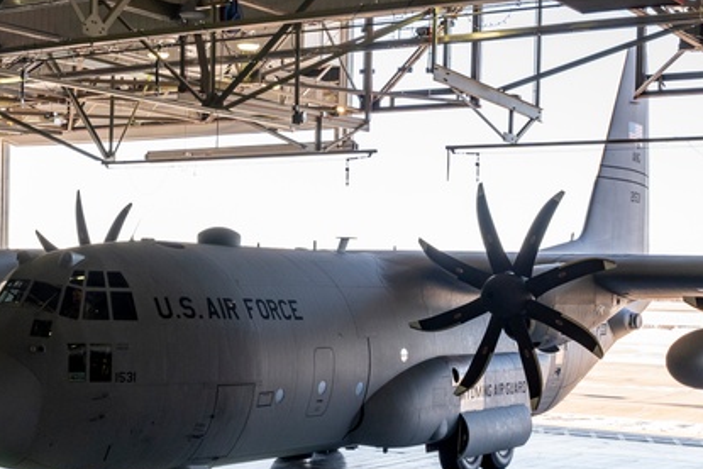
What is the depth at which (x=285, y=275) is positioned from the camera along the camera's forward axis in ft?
63.2

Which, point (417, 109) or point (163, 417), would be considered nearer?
point (163, 417)

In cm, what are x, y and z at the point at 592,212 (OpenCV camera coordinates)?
(502, -43, 2602)

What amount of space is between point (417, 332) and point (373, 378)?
1.65 metres

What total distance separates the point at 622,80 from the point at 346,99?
656cm

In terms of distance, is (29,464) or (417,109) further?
(417,109)

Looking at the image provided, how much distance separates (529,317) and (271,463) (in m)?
8.12

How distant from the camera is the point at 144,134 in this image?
3347 cm

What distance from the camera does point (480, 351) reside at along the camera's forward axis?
18.1 meters

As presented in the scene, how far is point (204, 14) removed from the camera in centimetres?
1998

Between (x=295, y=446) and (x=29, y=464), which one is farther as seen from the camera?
(x=295, y=446)

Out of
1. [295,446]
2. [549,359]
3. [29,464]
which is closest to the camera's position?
[29,464]

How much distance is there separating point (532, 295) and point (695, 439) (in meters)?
12.4

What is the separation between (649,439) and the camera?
28531 mm

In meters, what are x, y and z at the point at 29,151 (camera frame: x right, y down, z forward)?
(-11.32, -2.90, 43.01)

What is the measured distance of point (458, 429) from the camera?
2152cm

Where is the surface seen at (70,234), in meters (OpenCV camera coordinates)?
(-11.32, 0.01, 49.01)

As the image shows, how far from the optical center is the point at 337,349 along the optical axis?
19.0m

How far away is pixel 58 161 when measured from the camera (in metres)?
42.7

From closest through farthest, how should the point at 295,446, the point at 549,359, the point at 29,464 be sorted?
the point at 29,464 < the point at 295,446 < the point at 549,359

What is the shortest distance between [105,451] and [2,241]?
1107 inches

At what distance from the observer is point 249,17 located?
14.5m

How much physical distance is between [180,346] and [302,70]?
735 centimetres
